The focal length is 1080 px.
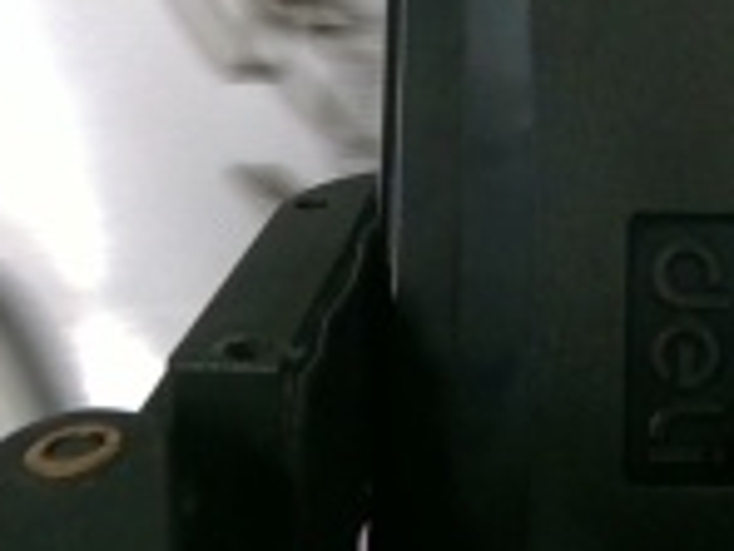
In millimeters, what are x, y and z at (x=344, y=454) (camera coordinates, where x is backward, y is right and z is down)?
(-75, -1, 12)

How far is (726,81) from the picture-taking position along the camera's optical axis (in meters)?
0.075

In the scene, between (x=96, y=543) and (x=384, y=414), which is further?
(x=384, y=414)

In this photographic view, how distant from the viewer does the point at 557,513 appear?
7.8 centimetres

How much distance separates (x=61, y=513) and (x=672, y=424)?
4.0 cm

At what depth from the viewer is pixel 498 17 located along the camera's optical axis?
3.05 inches

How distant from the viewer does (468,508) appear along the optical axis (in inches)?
3.12

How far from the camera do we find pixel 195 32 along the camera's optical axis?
0.114m

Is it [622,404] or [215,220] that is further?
[215,220]

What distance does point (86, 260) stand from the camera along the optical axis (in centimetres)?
11.6

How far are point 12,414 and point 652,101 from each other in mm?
76

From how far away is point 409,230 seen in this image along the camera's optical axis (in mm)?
80

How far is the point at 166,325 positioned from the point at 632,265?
5.6cm

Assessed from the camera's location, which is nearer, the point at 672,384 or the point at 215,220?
the point at 672,384

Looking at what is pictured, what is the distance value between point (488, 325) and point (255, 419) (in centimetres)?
2.0

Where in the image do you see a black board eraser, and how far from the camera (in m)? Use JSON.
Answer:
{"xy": [691, 76], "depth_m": 0.075}

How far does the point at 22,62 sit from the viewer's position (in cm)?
11.7

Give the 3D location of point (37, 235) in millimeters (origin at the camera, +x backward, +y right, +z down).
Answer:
(-117, -33, -4)
